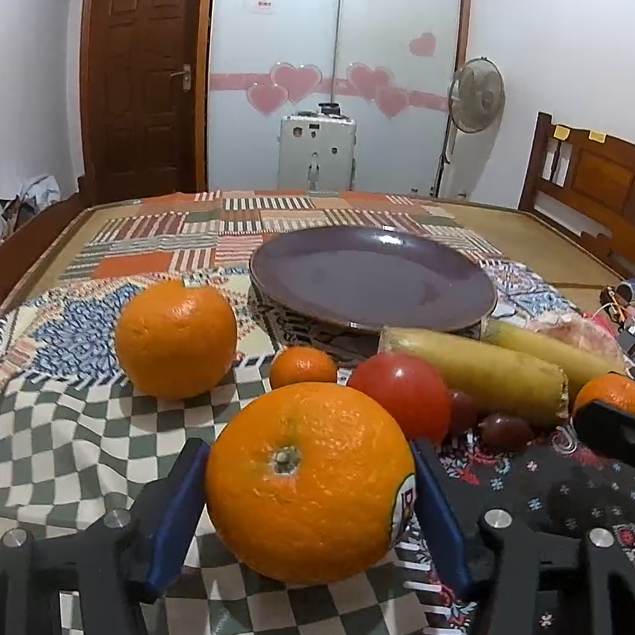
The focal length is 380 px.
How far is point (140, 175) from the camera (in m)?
2.319
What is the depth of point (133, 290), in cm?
29.7
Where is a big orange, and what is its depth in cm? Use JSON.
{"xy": [309, 471], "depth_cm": 8.8}
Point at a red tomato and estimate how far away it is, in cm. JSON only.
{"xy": [408, 386], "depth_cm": 14.4}
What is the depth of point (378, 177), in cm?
212.3
